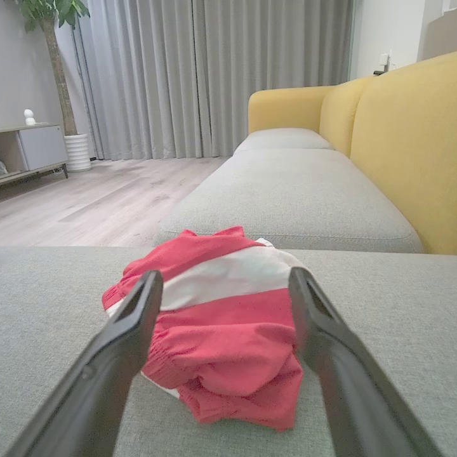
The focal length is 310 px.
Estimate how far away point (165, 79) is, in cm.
343.5
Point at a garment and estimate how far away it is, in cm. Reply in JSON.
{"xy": [222, 357], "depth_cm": 17.0}
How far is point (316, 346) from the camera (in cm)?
8.0
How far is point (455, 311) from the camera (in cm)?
30.2
